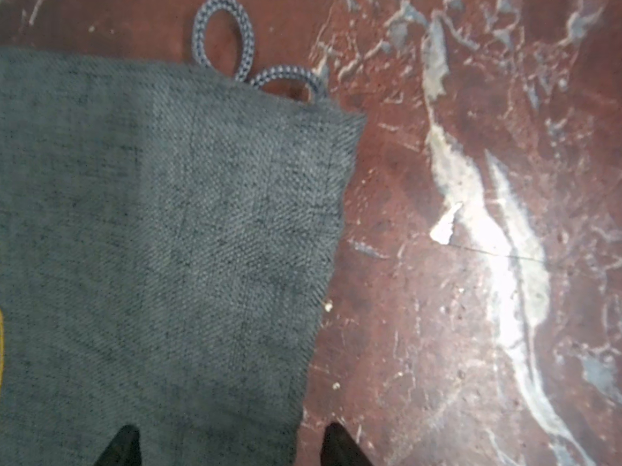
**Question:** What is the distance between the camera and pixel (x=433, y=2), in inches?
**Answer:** 4.4 in

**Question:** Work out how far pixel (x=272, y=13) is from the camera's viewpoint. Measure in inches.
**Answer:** 4.3 in

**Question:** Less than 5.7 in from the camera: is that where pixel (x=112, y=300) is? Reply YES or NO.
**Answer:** YES

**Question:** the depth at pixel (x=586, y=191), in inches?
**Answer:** 4.6 in

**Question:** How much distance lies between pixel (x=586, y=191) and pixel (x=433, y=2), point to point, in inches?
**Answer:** 2.5 in

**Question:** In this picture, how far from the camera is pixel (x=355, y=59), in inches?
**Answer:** 4.4 in

